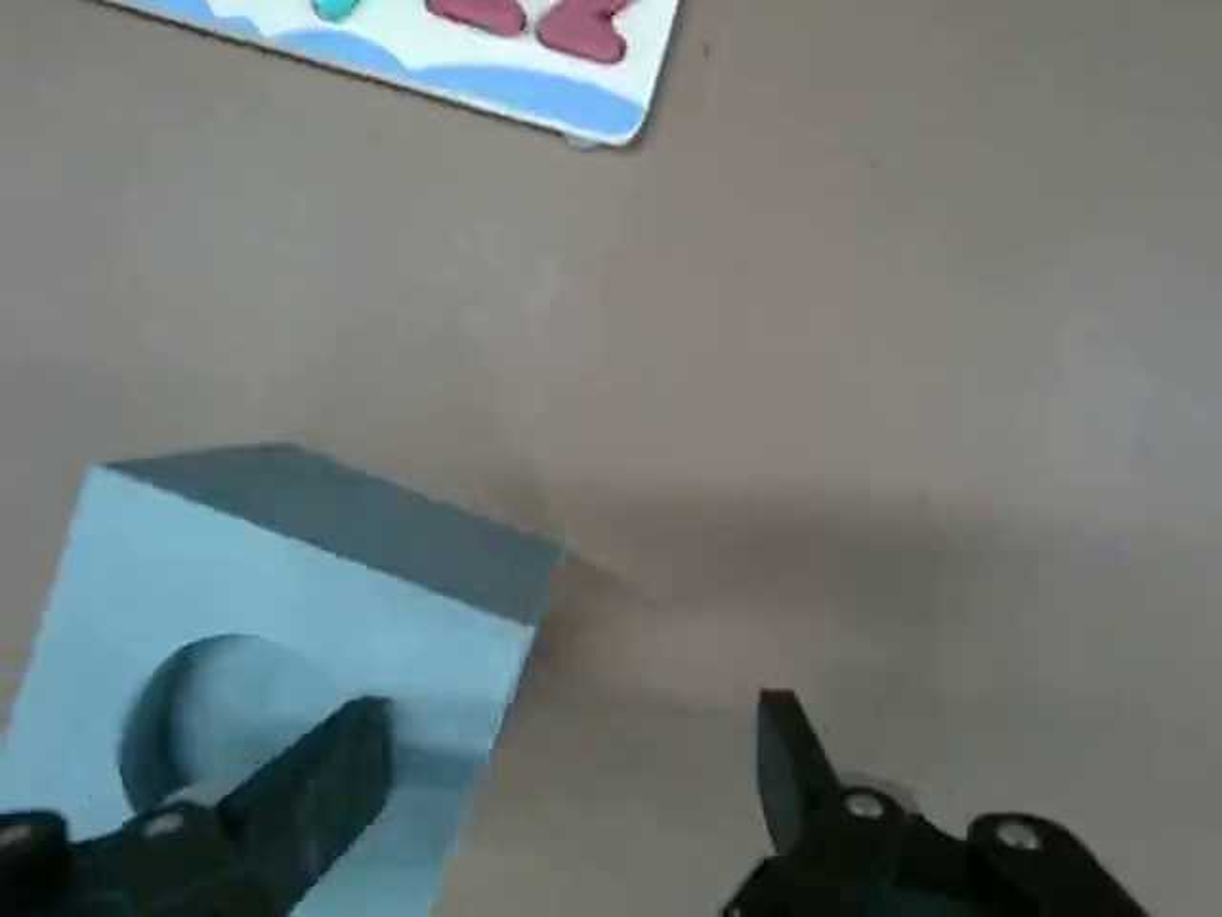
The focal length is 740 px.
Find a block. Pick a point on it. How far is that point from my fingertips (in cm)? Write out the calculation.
Where the fingertips would meet: pixel (575, 709), depth ≈ 15.6 cm
Block: pixel (249, 587), depth ≈ 14.0 cm
Forward = object depth - fingertip depth = 14.0 - 15.6 = -1.6 cm
Right of the fingertips ≈ -6.1 cm
Down from the fingertips ≈ -2.8 cm
Straight-line distance = √(forward² + right² + down²) = √((-1.6)² + (-6.1)² + (-2.8)²) = 6.9 cm
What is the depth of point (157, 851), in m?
0.10
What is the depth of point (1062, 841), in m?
0.09
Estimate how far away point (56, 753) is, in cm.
14.3
